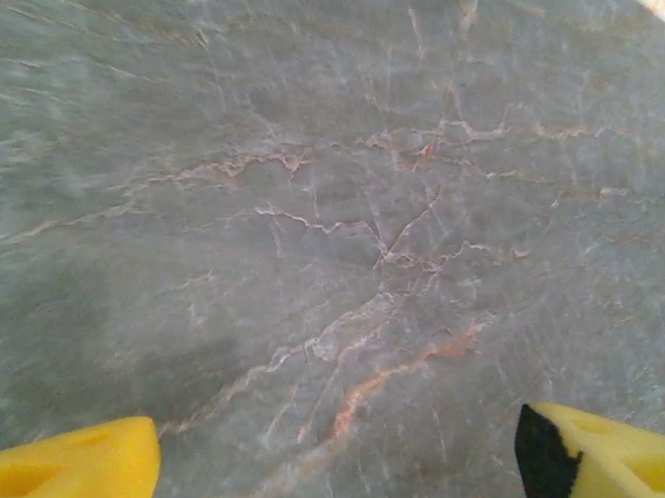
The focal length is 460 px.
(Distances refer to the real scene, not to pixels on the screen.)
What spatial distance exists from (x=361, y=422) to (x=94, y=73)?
15.1cm

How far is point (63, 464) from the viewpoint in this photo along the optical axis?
67 millimetres

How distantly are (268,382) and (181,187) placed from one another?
72 millimetres

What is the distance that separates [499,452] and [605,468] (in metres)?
0.166

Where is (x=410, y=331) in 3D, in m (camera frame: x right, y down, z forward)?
(0.033, 0.034, 0.192)

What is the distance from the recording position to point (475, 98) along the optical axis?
0.747ft

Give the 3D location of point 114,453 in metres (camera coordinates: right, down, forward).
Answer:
(-0.035, 0.033, 0.072)

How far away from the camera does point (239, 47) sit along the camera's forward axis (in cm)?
16.4

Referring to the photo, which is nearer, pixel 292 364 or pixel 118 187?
pixel 118 187

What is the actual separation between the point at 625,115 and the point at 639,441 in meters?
0.302

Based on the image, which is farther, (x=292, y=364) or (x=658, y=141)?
(x=658, y=141)

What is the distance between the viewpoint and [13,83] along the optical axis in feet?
0.418

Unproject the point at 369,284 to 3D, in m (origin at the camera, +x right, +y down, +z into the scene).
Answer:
(0.015, 0.014, 0.183)

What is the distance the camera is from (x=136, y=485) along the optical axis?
80mm

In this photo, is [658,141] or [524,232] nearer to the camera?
[524,232]

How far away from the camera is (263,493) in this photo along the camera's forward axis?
5.99 inches

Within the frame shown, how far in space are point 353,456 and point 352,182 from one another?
10.6cm

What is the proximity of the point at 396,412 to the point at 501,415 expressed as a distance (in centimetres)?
6.4

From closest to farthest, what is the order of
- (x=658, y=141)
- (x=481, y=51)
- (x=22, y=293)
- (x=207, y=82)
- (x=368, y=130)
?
1. (x=22, y=293)
2. (x=207, y=82)
3. (x=368, y=130)
4. (x=481, y=51)
5. (x=658, y=141)

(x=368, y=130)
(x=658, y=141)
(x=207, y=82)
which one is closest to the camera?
(x=207, y=82)

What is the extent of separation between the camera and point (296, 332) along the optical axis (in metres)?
0.165

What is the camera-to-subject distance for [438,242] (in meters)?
0.205

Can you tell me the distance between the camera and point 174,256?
0.145 meters
